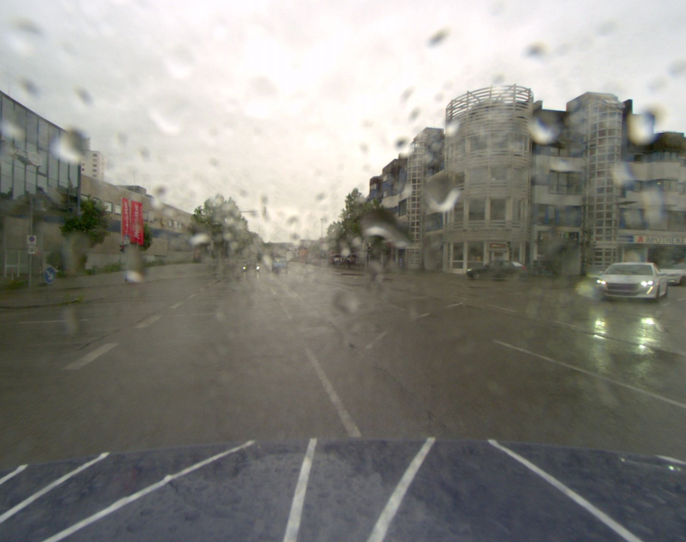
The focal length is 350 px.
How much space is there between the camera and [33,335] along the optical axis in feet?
23.4

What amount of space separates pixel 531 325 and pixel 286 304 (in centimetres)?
740

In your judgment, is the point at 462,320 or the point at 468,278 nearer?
the point at 462,320

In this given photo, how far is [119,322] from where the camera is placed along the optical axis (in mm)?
8563

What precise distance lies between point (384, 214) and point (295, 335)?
41.9 metres

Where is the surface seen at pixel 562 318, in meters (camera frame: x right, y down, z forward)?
(6.09, 1.34, 10.44)

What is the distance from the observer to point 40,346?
6.22 meters

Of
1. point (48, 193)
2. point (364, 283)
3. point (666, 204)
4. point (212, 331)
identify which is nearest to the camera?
point (212, 331)

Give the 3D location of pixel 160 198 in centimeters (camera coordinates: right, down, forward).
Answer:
(-3888, -1525, 6970)

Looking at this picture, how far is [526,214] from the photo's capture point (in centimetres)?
3599

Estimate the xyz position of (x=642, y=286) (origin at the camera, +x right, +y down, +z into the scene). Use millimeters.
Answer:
(10699, 545, 13631)

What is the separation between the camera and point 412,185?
47.5 m

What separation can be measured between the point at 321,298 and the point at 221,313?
185 inches

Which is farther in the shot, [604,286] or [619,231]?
[619,231]

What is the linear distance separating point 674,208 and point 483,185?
72.1 feet

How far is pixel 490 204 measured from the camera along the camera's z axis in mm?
33435

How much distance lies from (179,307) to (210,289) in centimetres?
649

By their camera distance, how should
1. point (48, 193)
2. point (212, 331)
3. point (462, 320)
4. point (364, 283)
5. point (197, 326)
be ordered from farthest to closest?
point (48, 193) > point (364, 283) > point (462, 320) > point (197, 326) > point (212, 331)

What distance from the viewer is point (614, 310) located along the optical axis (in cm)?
1223

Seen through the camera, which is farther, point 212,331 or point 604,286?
point 604,286

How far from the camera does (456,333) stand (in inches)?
318

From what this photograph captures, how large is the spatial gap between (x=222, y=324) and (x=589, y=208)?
1544 inches

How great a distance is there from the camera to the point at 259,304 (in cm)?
1223
